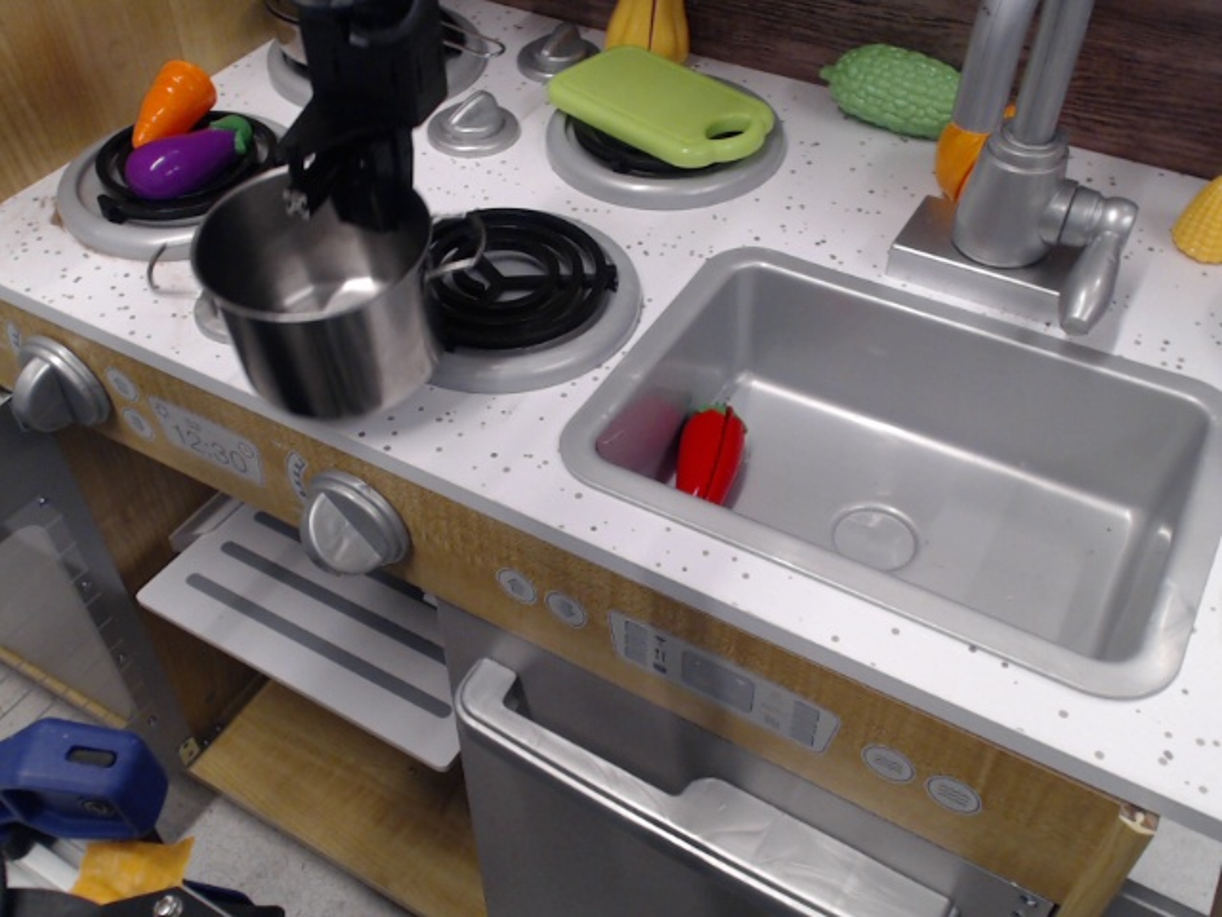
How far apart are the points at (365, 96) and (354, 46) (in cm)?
2.1
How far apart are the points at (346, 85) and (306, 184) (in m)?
0.04
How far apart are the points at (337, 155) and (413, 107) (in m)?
0.04
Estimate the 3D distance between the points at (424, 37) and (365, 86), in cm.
3.0
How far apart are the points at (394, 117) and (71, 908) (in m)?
0.30
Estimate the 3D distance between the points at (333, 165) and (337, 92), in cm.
2.7
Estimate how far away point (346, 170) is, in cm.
46.5
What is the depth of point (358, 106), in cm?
45.1
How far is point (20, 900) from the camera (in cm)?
26.3
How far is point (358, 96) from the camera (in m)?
0.45
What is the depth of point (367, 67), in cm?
43.6
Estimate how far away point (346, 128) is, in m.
0.44
